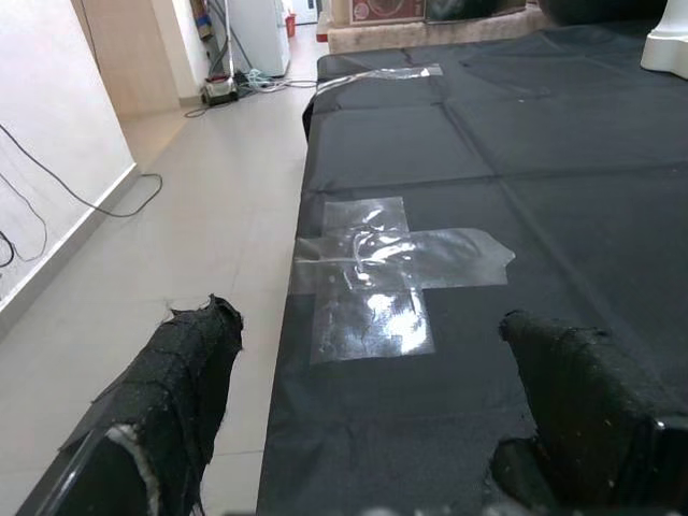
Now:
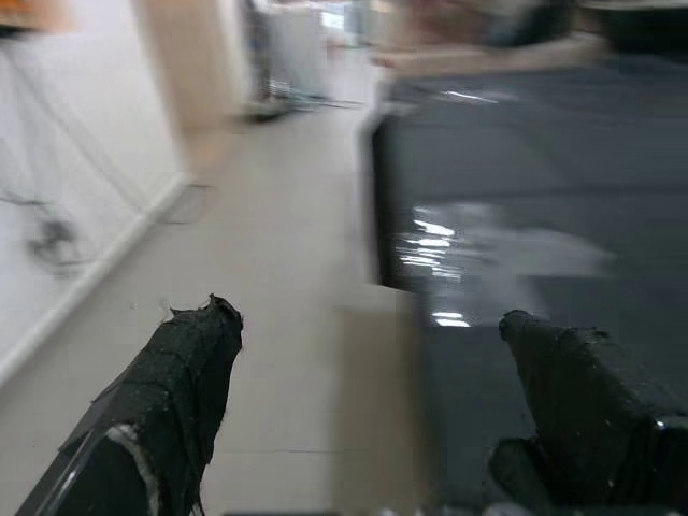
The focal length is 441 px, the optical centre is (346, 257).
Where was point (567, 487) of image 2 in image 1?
on the gripper
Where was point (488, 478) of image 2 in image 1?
on the gripper
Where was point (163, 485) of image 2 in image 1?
on the gripper
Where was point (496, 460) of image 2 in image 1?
on the gripper
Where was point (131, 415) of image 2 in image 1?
on the gripper
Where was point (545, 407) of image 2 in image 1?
on the gripper
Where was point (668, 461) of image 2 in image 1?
on the gripper
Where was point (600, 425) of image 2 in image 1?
on the gripper
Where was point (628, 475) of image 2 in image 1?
on the gripper
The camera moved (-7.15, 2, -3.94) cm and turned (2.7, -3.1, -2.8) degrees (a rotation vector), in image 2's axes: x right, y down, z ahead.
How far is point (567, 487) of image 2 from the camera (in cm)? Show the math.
In image 1: it moves with the camera, so can't triangulate
Depth by eye ~ 7.5 cm
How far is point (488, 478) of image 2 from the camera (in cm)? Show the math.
In image 1: it moves with the camera, so can't triangulate
Depth by eye ~ 8.8 cm
